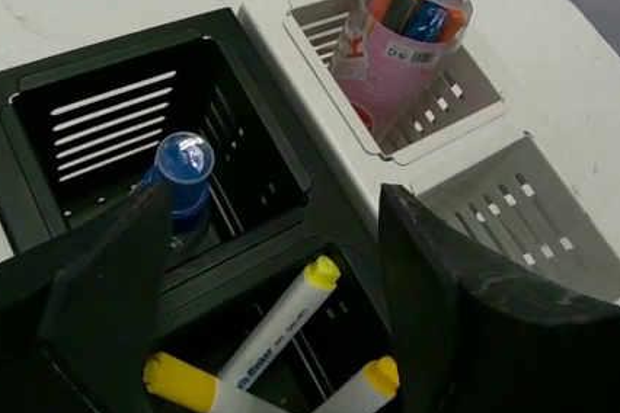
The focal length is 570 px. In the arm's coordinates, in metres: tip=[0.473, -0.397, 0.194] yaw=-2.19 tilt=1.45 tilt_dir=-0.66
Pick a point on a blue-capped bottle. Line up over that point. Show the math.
Blue-capped bottle: pixel (182, 154)
Where the gripper would land: (231, 252)
Offset right in the picture ≈ -0.022 m
Offset up in the picture ≈ 0.019 m
Picture right, in the arm's axes = (cos(yaw), sin(yaw)) = (cos(-2.19), sin(-2.19)) = (-0.580, -0.814)
Picture up, in the arm's axes = (-sin(yaw), cos(yaw)) = (0.814, -0.580)
Move = offset right × picture right + offset up × picture up = -0.022 × (-0.580, -0.814) + 0.019 × (0.814, -0.580) = (0.028, 0.007) m
Target = tip + move = (0.473, -0.397) + (0.028, 0.007) = (0.501, -0.390) m
Length of the move = √(0.028² + 0.007²) = 0.029 m
Lined up already (within 0.02 m)? 0.029 ≥ 0.02, so no
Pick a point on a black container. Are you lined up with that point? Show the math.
Black container: pixel (63, 130)
Where the gripper would land: (231, 252)
Offset right in the picture ≈ -0.063 m
Offset up in the picture ≈ 0.052 m
Picture right, in the arm's axes = (cos(yaw), sin(yaw)) = (cos(-2.19), sin(-2.19)) = (-0.580, -0.814)
Picture up, in the arm's axes = (-sin(yaw), cos(yaw)) = (0.814, -0.580)
Move = offset right × picture right + offset up × picture up = -0.063 × (-0.580, -0.814) + 0.052 × (0.814, -0.580) = (0.079, 0.021) m
Target = tip + move = (0.473, -0.397) + (0.079, 0.021) = (0.552, -0.376) m
Length of the move = √(0.079² + 0.021²) = 0.082 m
Lined up (within 0.02 m)? 0.082 ≥ 0.02, so no
